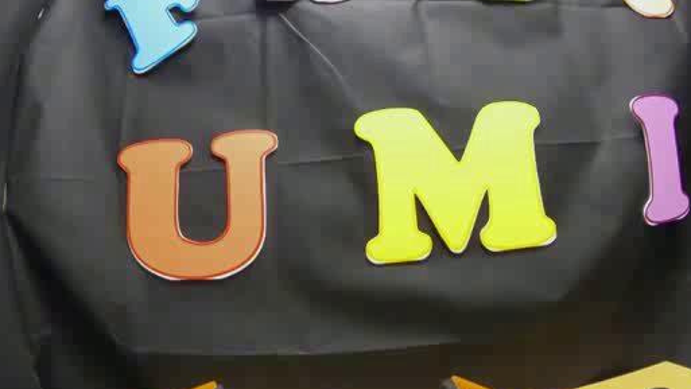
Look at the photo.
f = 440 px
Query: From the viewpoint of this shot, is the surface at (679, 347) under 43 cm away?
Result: No.
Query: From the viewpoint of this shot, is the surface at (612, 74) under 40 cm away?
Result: No.
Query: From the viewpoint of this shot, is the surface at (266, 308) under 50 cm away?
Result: No.
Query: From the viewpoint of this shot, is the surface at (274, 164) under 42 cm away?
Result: No.
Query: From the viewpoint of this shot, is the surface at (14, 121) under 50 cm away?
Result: No.
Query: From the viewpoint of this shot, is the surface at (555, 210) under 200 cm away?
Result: Yes.
